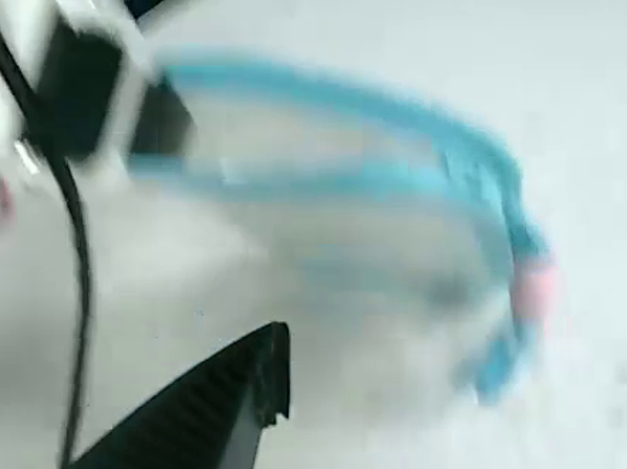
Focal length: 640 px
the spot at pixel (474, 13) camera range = 48 cm
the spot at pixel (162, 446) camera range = 10 cm
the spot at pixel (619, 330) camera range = 31 cm
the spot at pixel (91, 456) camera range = 9 cm
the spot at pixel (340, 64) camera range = 47 cm
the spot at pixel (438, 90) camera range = 44 cm
